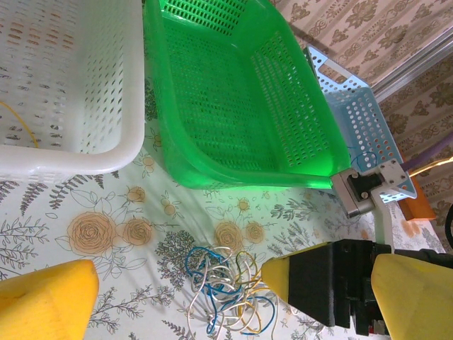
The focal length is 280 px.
Input: How big is the gap between the gripper tips and the white basket at pixel (73,72) in millimetres? Number only.
Output: 313
Input: If the jaws kept going straight ahead, would they pass within 26 mm of the green basket at pixel (245,118)?
Output: no
Input: What's the z-distance of the green basket at pixel (245,118) from the camera in millimetres? Number only.
Output: 445
Input: The flower-print table cover at pixel (129,219) on the left side of the tool?
Output: yes
